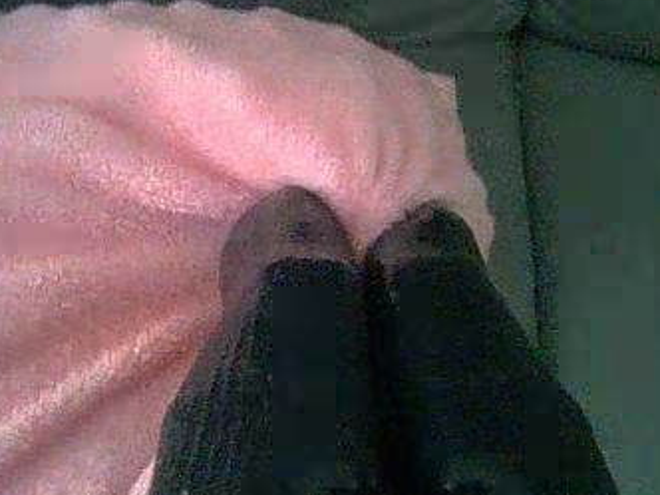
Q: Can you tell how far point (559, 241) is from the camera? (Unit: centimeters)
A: The camera is 38.5 cm from point (559, 241).
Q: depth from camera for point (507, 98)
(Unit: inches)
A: Looks like 16.8 in.
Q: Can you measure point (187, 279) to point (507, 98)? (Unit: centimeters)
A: About 35.2 cm, straight-line.
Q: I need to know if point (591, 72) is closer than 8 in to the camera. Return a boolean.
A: False
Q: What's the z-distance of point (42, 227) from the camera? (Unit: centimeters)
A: 10.4 cm from the camera.
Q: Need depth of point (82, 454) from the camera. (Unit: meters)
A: Looks like 0.088 m.
